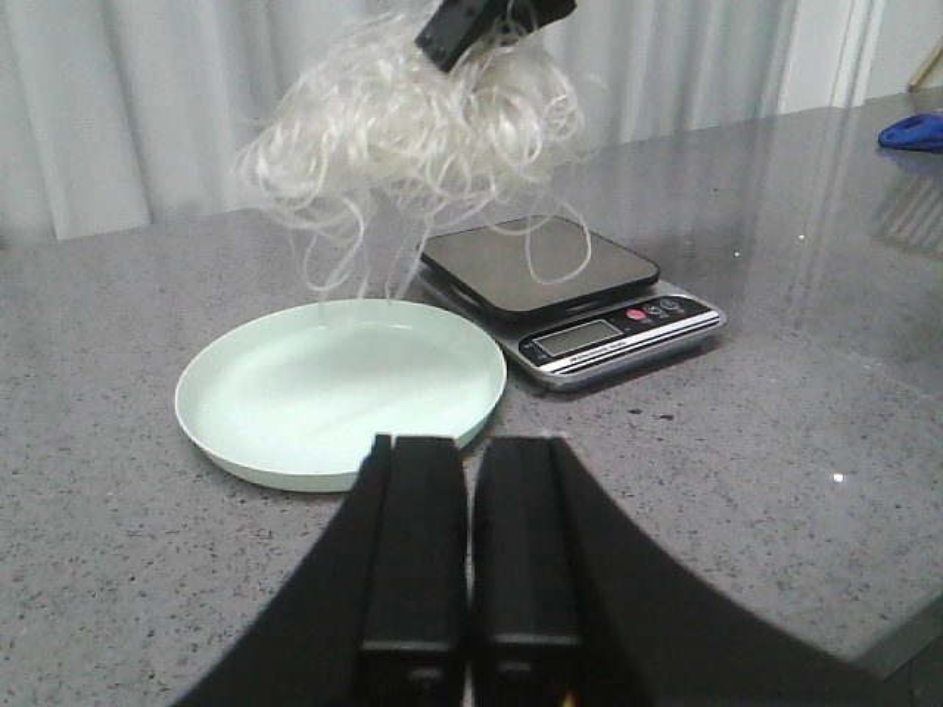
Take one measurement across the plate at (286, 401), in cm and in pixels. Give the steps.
True size ≈ 17.7 cm
Edges: (197, 444), (486, 334)
Size in the image = √((486 − 197)² + (444 − 334)²) = 309 px
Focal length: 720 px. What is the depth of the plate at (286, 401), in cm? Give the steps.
Distance = focal length × true size / size in the image = 720 × 17.7 / 309 = 41.2 cm
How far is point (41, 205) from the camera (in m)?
0.662
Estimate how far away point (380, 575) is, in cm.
8.1
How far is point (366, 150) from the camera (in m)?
0.344
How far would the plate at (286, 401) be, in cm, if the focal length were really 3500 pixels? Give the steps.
Distance = focal length × true size / size in the image = 3500 × 17.7 / 309 = 200.5 cm
